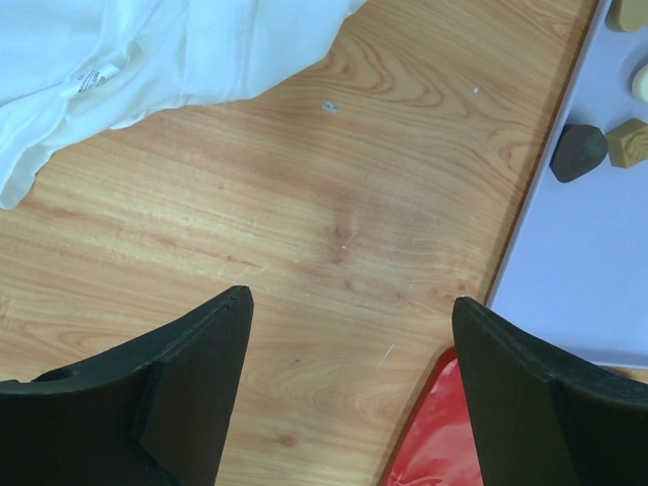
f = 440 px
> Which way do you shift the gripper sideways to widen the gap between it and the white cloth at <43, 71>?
right
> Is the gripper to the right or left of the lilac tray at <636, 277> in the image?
left
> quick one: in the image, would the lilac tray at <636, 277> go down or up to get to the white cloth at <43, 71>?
up
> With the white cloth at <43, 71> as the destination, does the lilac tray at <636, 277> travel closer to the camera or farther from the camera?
closer
